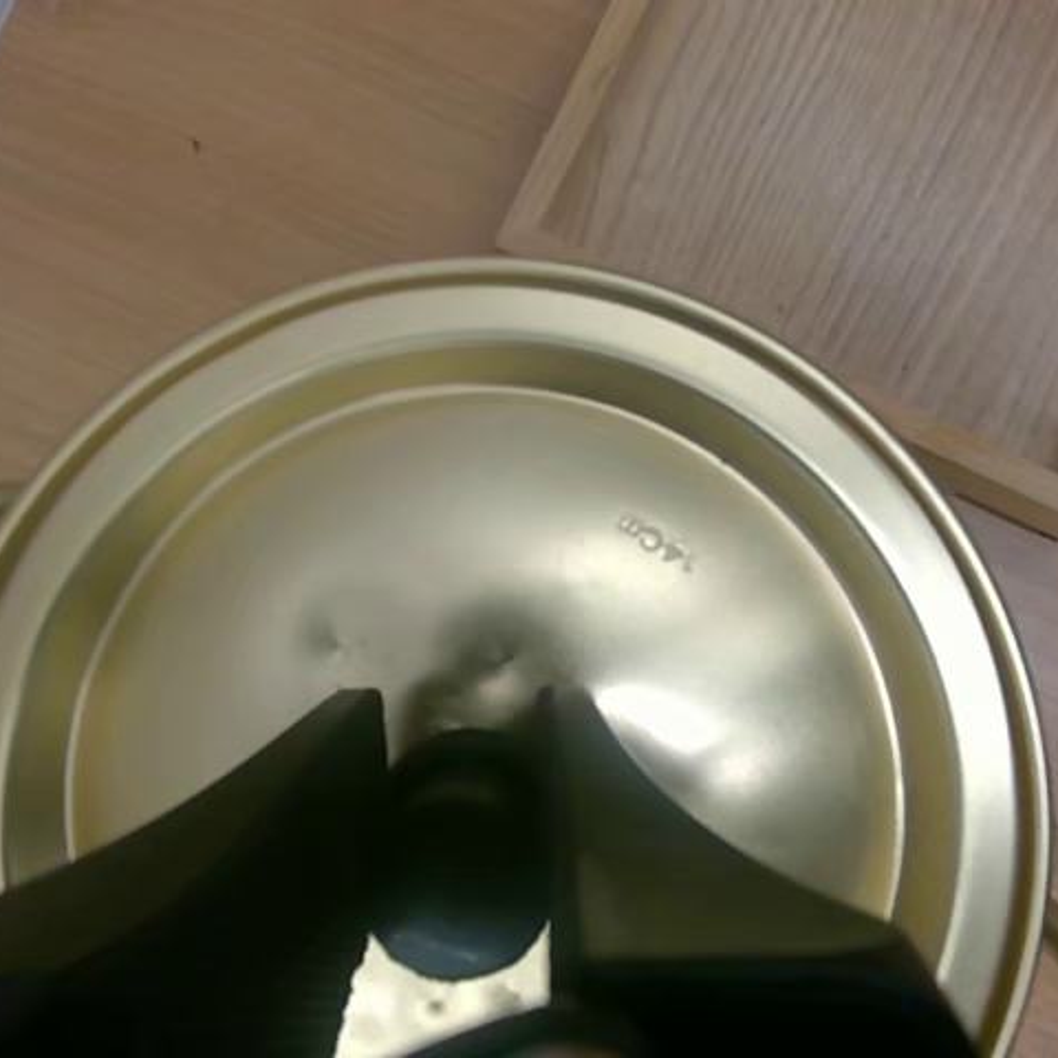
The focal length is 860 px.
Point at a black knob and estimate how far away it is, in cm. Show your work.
Position in the image: (466, 871)
Opposite edges: (461, 730), (461, 979)
Size in pixels = 979 - 730 = 249 px
Actual size ≈ 3.4 cm
Depth = focal length × actual size / size in pixels = 860 × 3.4 / 249 = 11.7 cm
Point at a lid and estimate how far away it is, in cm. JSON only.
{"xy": [508, 532], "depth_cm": 14.0}
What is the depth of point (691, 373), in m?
0.133
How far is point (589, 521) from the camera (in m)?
0.140
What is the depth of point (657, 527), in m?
0.140
